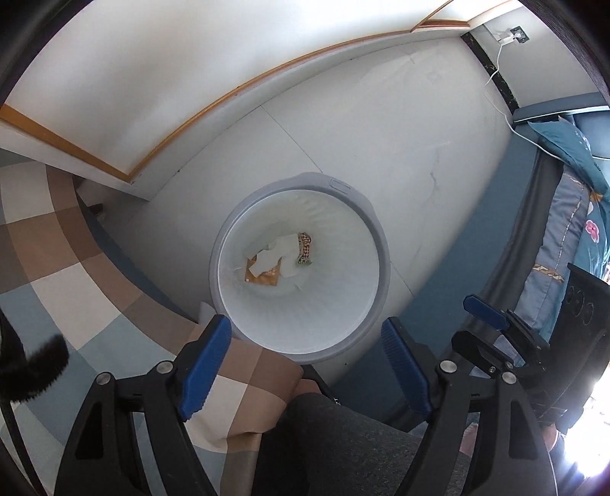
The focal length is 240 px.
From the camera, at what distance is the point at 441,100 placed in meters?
0.528

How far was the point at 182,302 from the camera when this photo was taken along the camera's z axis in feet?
1.369

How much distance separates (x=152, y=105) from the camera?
190mm

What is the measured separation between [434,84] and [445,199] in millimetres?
411

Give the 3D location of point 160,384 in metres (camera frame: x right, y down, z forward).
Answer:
(-0.049, 0.042, 0.060)

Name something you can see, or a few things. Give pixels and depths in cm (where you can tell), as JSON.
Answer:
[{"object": "pale tile floor", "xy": [381, 153], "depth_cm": 48.9}, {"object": "small patterned wrapper", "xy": [305, 248]}, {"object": "checkered bedspread", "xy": [65, 244]}, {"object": "trash bin", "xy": [376, 233]}, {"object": "orange wrapper", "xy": [263, 281], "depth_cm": 39.7}]

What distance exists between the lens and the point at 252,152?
0.421 meters

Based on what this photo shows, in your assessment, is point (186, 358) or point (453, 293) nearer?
point (186, 358)

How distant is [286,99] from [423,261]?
1.664 ft

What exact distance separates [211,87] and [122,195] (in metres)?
0.226

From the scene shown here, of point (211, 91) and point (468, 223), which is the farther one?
point (468, 223)

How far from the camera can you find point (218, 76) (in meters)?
0.234

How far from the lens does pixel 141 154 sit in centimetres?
25.7

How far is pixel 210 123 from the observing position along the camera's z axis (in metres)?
0.335

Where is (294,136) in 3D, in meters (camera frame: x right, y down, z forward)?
(-0.021, -0.255, 0.435)

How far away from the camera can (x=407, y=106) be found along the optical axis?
49.7cm

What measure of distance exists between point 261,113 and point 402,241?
1.401 feet

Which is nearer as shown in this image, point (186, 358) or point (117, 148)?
point (186, 358)
